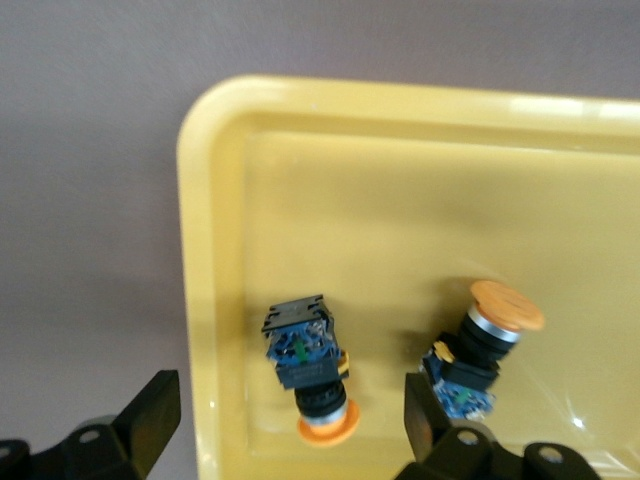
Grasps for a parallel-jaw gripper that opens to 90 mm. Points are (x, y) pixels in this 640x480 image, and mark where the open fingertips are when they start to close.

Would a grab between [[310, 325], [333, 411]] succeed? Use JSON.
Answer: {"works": false, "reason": "too_narrow"}

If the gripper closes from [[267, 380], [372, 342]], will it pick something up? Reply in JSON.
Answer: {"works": true}

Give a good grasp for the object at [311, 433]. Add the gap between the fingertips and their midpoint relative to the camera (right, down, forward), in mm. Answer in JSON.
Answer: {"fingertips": [[270, 372], [364, 350]], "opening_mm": 58, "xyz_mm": [-3, 71, 230]}

